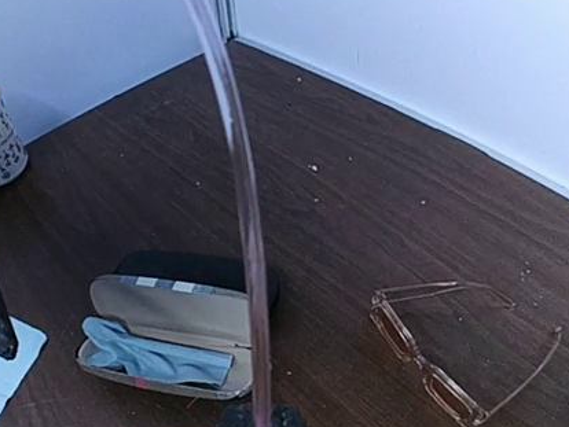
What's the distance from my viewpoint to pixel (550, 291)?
~42.2 cm
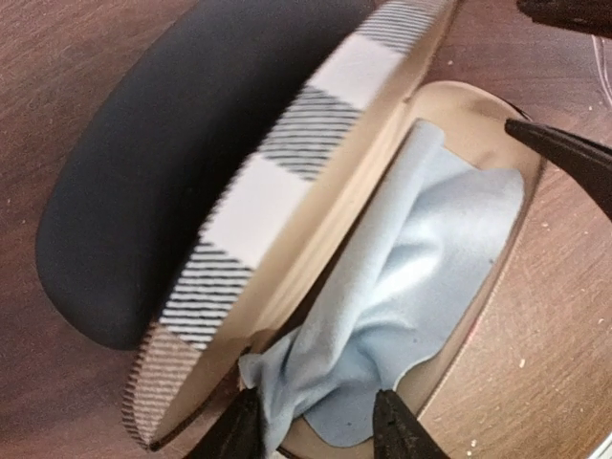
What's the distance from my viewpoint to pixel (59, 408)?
~10.1 cm
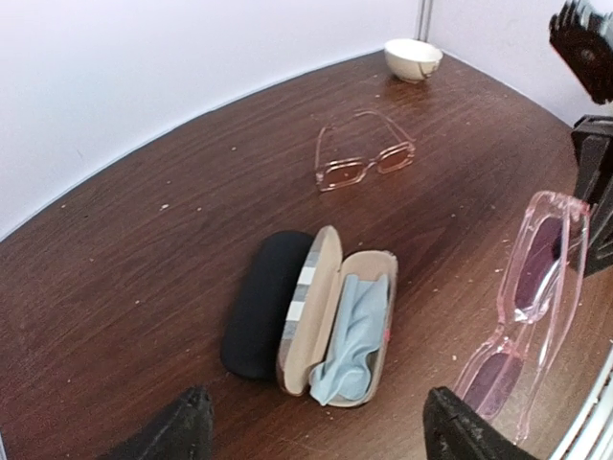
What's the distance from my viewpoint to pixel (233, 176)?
~43.5 cm
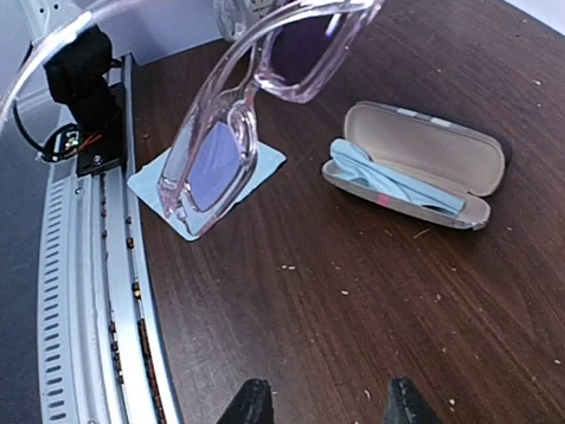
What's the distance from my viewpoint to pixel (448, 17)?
~59.0 cm
